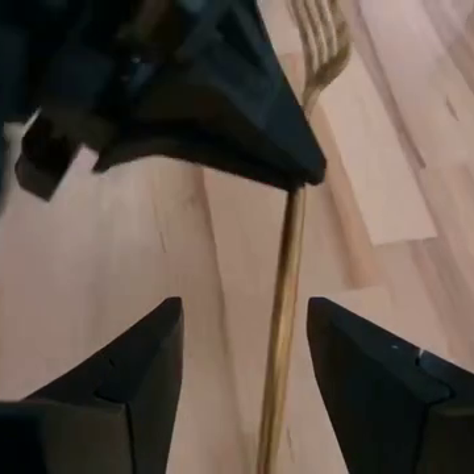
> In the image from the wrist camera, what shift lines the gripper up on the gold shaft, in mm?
Right 19mm / up 12mm.
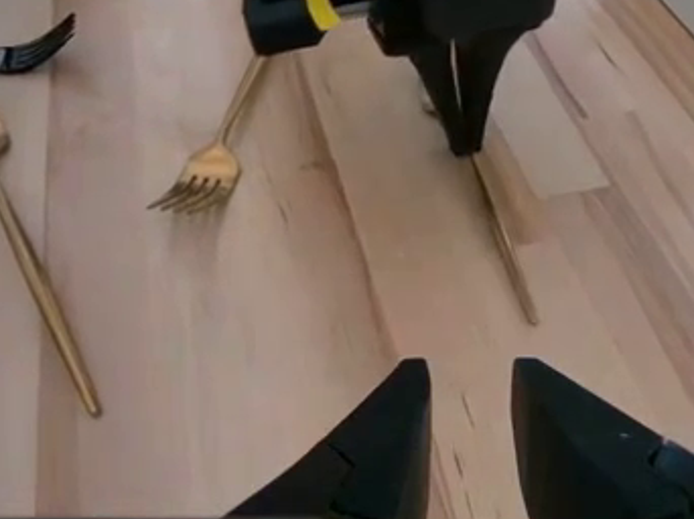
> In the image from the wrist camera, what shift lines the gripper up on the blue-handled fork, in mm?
Left 235mm / up 37mm.
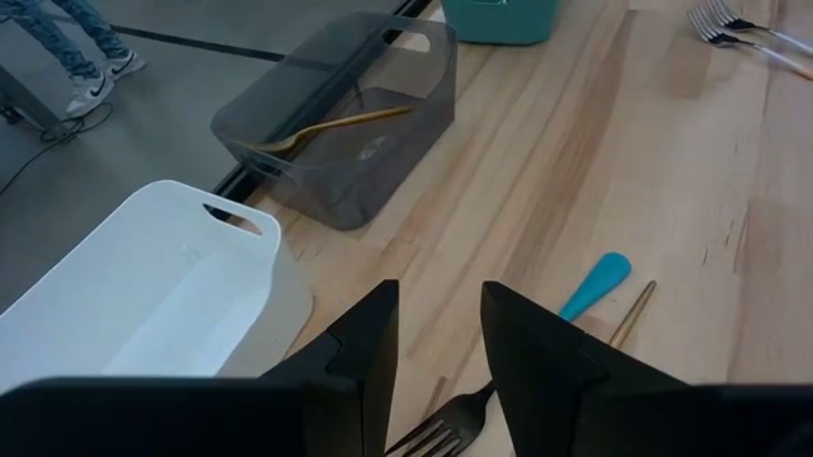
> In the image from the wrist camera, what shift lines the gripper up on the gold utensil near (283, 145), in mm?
Left 117mm / up 6mm.
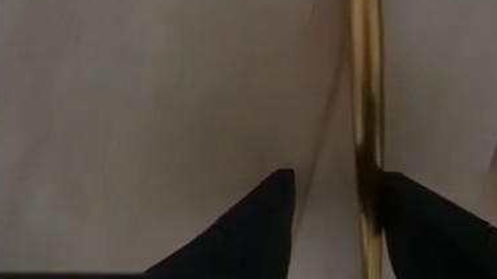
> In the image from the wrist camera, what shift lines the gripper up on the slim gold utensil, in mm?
Right 4mm / up 40mm.
